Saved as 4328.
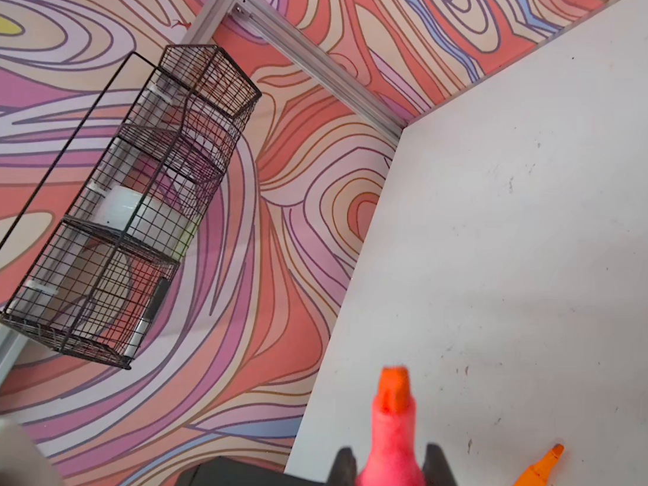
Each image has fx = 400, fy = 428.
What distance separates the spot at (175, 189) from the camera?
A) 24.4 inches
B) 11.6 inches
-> A)
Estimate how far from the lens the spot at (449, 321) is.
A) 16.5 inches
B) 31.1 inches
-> A)
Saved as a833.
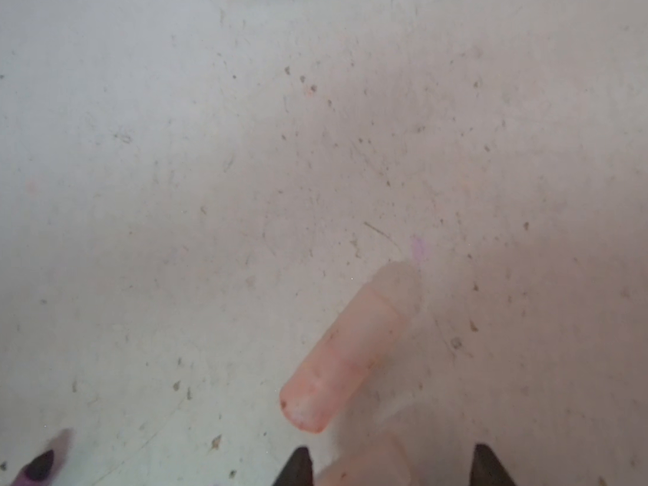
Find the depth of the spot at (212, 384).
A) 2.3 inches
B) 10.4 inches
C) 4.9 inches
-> C)
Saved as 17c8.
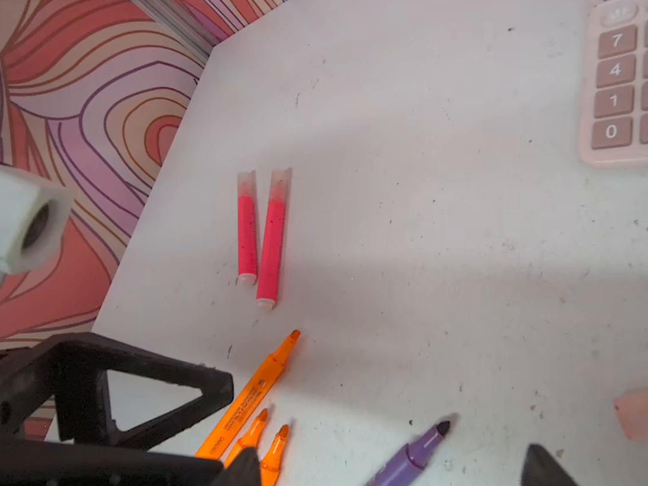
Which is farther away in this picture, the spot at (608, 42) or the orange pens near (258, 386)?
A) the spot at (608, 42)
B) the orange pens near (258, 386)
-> B)
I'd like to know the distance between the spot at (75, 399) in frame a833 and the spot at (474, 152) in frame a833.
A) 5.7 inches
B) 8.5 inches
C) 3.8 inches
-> A)
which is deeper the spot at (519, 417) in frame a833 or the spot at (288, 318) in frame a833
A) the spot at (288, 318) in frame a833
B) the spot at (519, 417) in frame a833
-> A)
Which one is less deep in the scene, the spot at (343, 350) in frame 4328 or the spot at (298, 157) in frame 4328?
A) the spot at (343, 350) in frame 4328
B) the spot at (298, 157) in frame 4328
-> A)
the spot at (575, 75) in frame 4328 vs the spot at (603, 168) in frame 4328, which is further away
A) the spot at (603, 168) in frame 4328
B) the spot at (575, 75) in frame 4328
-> B)
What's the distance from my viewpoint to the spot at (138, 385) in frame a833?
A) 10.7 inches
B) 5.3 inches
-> B)
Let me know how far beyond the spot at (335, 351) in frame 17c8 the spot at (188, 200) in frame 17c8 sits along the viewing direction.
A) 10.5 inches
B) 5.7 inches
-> A)
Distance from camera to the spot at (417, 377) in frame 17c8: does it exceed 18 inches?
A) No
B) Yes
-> A)
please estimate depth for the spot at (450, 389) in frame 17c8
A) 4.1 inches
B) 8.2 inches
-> B)
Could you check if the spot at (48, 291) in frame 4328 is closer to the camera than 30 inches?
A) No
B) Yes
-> B)
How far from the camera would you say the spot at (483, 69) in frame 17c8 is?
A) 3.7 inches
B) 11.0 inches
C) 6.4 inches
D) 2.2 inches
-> B)
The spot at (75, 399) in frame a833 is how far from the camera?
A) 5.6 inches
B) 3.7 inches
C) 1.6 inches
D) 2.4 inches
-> A)
